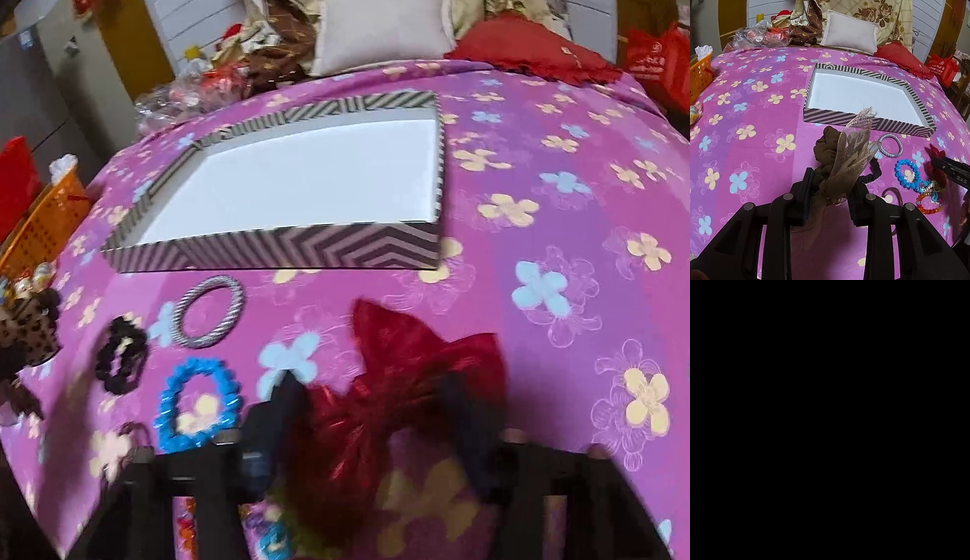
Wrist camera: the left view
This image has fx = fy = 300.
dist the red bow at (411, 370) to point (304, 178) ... 21.2 centimetres
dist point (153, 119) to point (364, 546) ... 107.8 centimetres
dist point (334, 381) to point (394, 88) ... 45.6 centimetres
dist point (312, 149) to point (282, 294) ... 19.0 centimetres
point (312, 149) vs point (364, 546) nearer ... point (364, 546)
